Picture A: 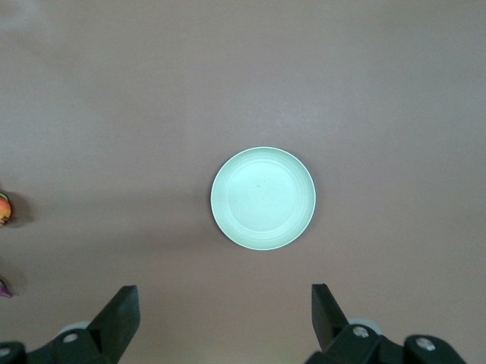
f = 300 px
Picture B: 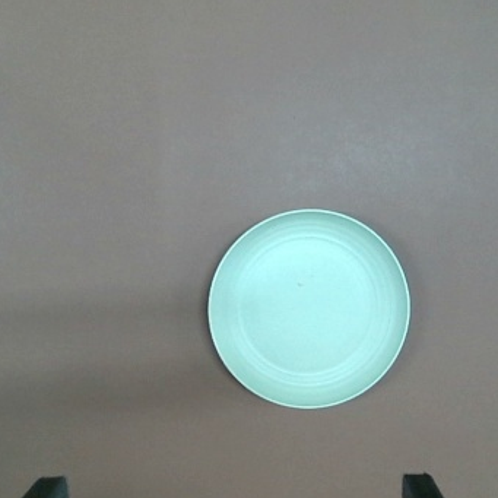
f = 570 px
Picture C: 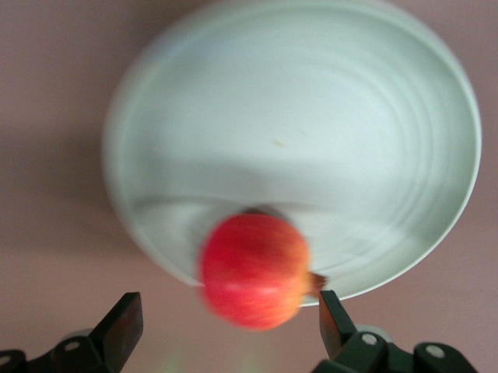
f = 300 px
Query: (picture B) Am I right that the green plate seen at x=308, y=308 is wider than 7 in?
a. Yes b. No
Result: a. Yes
